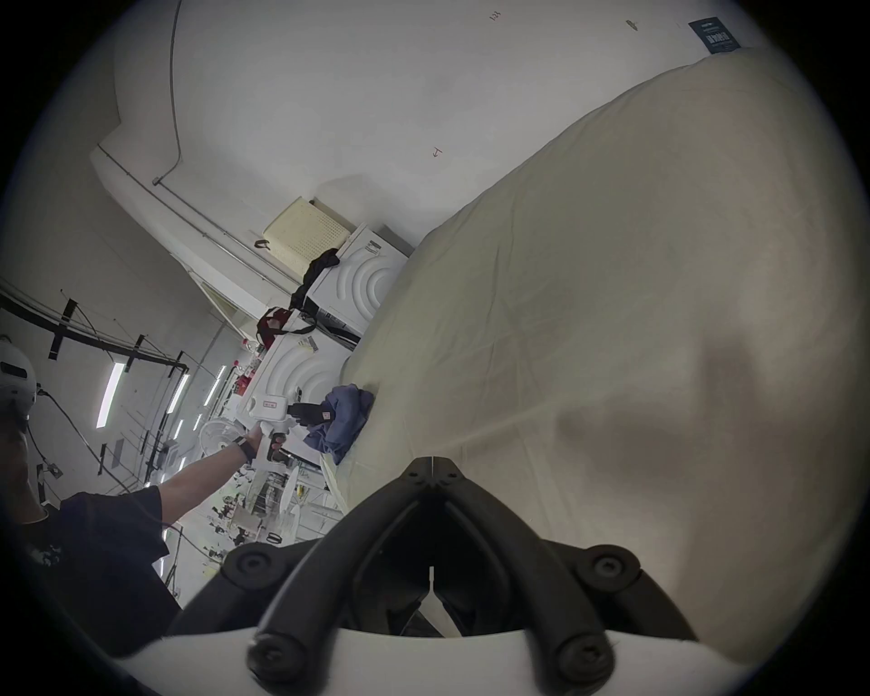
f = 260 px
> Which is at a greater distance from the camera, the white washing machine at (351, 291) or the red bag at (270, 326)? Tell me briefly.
The white washing machine is further.
